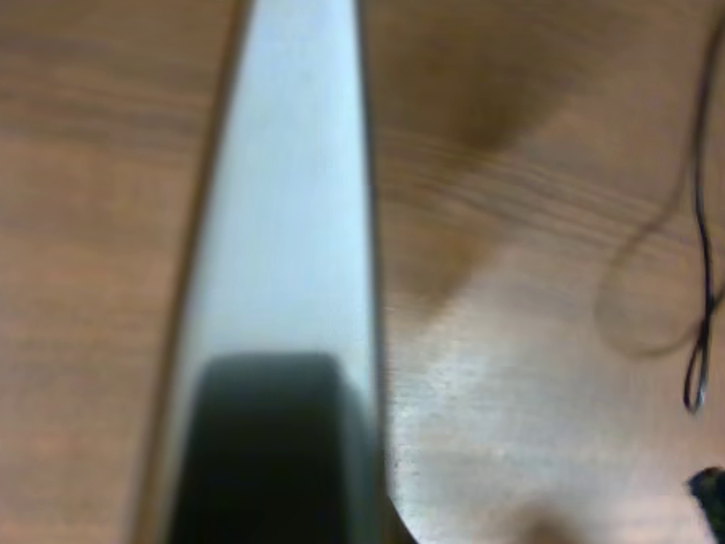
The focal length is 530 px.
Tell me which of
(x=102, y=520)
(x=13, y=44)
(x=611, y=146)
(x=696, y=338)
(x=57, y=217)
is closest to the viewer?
(x=13, y=44)

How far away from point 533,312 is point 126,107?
292mm

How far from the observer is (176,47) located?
240 millimetres

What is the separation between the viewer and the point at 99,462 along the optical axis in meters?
0.292

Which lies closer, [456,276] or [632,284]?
[456,276]

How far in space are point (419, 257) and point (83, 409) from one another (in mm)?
214

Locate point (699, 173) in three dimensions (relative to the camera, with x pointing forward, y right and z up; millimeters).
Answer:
(399, 244, 72)

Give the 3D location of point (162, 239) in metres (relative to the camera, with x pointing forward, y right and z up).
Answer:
(0.266, -0.105, 0.017)

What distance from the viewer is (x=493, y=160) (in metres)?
0.328

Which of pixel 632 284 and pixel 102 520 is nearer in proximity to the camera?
pixel 102 520

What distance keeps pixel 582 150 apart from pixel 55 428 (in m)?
0.361

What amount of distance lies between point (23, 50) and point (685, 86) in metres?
0.396

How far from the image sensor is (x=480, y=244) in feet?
1.128

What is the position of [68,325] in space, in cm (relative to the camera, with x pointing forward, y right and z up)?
(26.1, -15.3, -2.8)

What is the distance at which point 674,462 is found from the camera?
512 mm

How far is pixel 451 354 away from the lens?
0.365m

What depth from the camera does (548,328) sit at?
0.391 metres

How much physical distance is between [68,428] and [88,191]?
135mm

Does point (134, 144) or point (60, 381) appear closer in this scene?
point (134, 144)

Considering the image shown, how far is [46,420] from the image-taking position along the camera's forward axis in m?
0.271

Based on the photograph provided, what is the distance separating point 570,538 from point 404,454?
0.738 feet

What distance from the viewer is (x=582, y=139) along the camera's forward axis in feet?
1.145

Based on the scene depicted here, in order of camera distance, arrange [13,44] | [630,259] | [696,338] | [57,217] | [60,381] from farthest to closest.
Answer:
[696,338]
[630,259]
[60,381]
[57,217]
[13,44]
